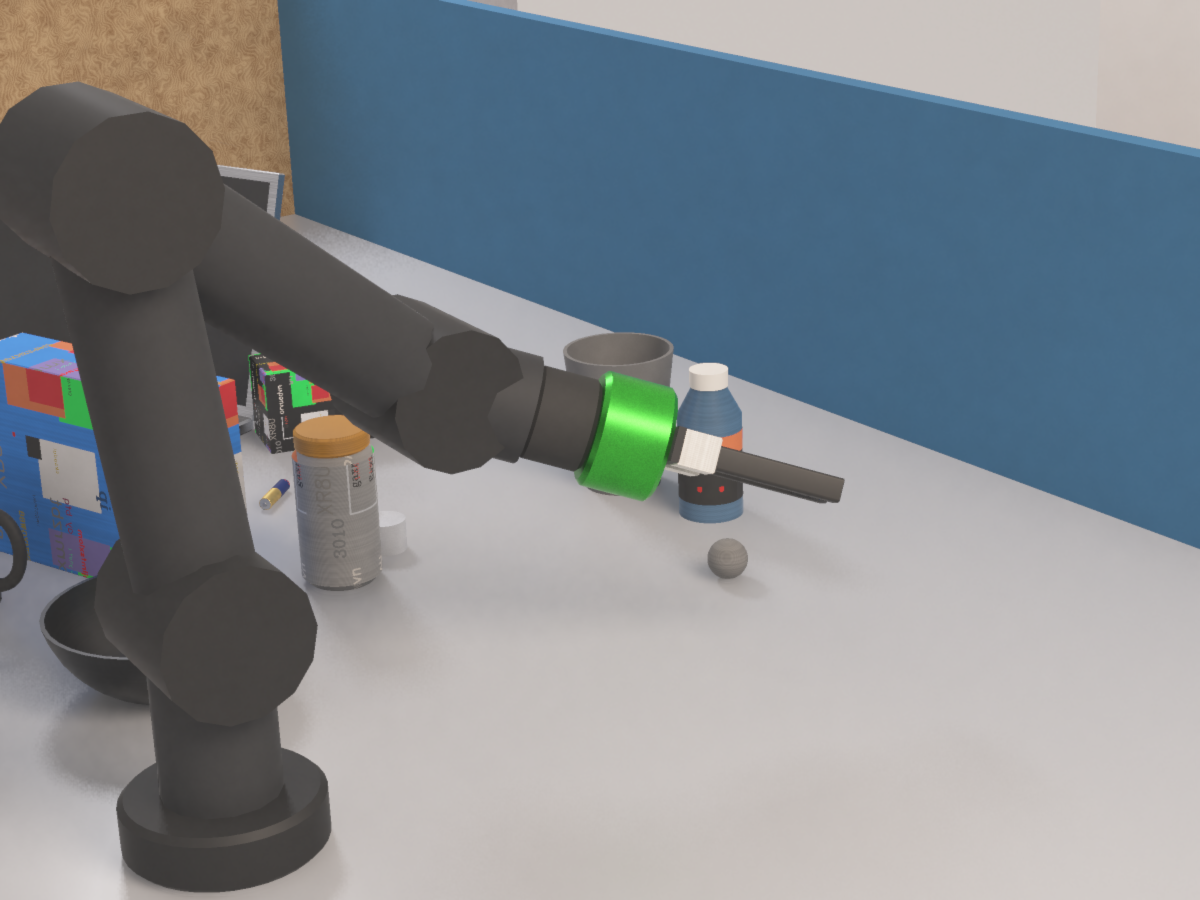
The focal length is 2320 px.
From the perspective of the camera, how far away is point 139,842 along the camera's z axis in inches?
51.63

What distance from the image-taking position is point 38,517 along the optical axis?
175.6 centimetres

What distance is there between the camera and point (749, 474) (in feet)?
4.93

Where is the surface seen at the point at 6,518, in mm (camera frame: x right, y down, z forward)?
(-423, 49, 1653)

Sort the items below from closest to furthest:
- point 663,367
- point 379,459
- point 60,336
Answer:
point 663,367 → point 379,459 → point 60,336

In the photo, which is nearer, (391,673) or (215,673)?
(215,673)

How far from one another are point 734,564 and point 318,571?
0.996 ft

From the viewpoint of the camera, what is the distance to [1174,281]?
1.68m

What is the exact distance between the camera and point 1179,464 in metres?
1.72

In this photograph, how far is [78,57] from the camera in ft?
8.39

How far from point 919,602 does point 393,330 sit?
18.45 inches

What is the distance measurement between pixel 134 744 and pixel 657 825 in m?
0.35

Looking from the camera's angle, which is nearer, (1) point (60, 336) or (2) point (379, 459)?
(2) point (379, 459)

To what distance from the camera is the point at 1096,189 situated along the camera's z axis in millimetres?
1722

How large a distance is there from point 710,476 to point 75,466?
0.48 metres

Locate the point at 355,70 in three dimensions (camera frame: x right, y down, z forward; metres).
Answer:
(-0.271, -0.421, 2.573)

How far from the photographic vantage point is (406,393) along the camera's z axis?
1.43 metres
